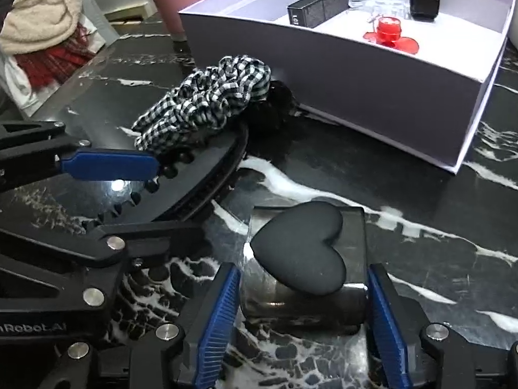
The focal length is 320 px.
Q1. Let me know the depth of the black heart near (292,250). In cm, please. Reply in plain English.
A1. Maybe 10.2 centimetres.

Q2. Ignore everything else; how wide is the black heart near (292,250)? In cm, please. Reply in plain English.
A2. roughly 2.6 centimetres

